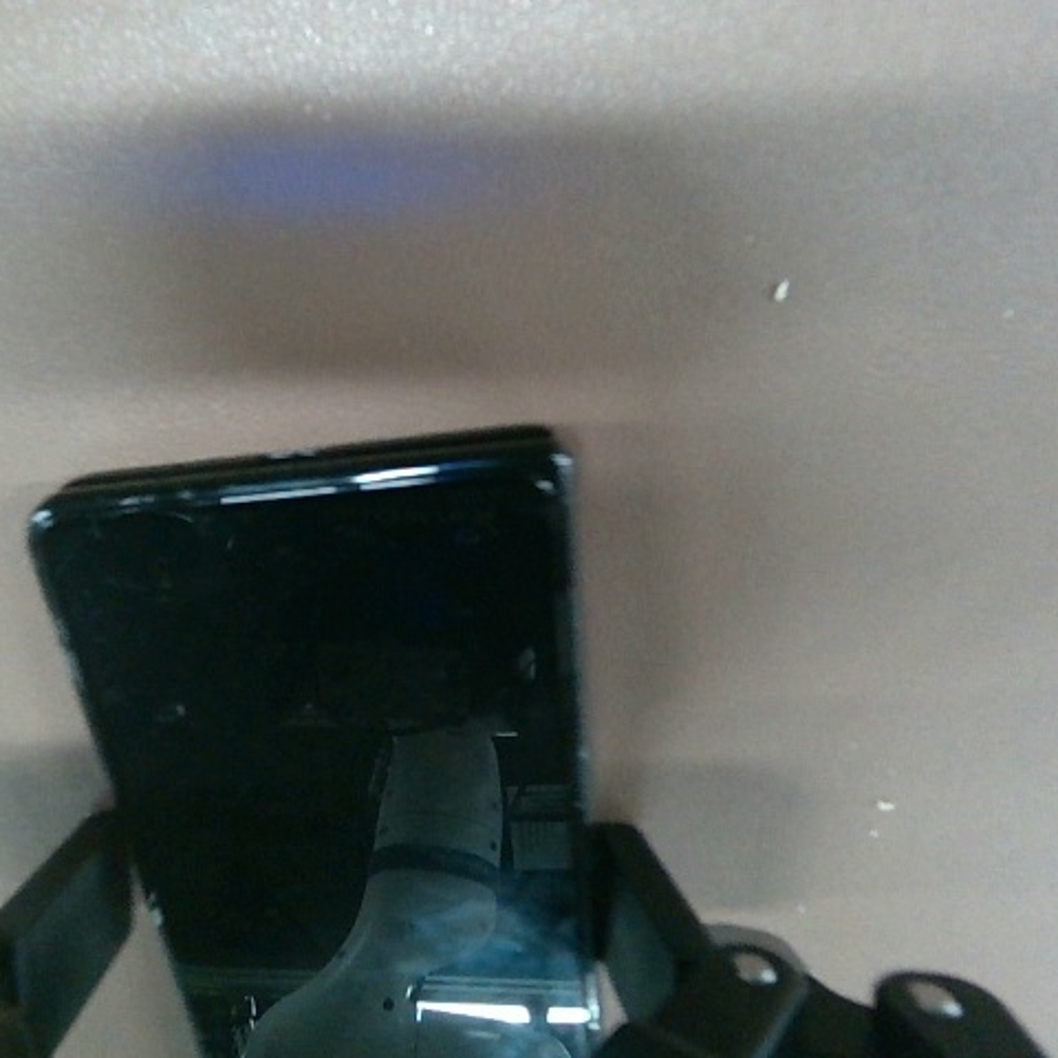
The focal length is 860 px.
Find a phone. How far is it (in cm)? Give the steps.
Location: (318, 640)
Edges: (107, 765), (582, 740)
Span in pixels = √((582 − 107)² + (765 − 740)²) = 476 px
Physical span ≈ 7.0 cm
Distance from the camera = focal length × physical span / span in pixels = 860 × 7.0 / 476 = 12.6 cm
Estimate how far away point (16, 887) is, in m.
0.15
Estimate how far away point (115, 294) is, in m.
0.10
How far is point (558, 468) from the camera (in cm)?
10.7
